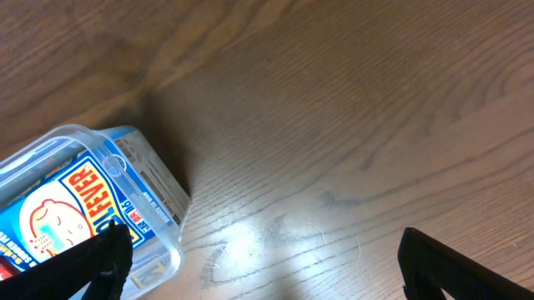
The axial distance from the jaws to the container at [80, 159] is 13.1 cm.
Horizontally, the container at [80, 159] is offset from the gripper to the left.
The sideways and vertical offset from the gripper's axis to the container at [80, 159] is 15.7 cm left and 3.2 cm down.
